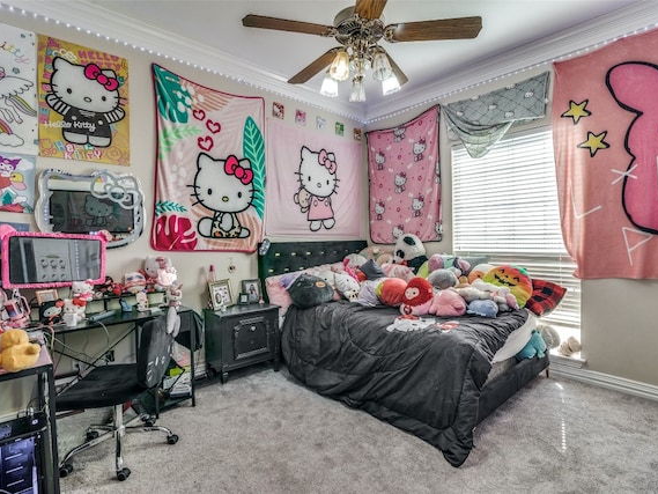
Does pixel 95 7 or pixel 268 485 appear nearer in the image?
pixel 268 485

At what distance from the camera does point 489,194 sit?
3.42m

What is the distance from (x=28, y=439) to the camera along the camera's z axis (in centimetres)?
145

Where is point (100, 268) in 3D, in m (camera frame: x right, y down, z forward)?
(-1.53, 0.15, 2.35)

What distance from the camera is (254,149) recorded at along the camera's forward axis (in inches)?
132

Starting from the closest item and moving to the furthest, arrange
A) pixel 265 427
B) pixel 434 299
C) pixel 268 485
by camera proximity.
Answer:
pixel 268 485 → pixel 265 427 → pixel 434 299

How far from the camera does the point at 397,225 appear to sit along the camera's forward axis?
13.5 feet

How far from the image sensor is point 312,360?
9.17ft

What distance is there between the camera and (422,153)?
3.83 metres

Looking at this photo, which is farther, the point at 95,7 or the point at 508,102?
the point at 508,102

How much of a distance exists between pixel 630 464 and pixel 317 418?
170 cm

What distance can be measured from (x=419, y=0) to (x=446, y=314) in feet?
7.13

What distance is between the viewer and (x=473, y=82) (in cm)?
341

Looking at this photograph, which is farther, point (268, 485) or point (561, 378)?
point (561, 378)

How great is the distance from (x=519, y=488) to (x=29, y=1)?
12.9 ft

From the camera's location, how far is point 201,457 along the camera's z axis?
1.90m

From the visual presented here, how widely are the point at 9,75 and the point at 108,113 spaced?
538 millimetres

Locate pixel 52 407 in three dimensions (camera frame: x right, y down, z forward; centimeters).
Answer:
(-114, 66, 145)

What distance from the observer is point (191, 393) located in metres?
2.49

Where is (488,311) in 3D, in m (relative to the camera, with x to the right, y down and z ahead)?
(1.12, 0.45, 2.45)

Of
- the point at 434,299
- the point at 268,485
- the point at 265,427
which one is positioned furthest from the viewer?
the point at 434,299

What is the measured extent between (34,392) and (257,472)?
48.6 inches

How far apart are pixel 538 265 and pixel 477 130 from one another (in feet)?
4.55
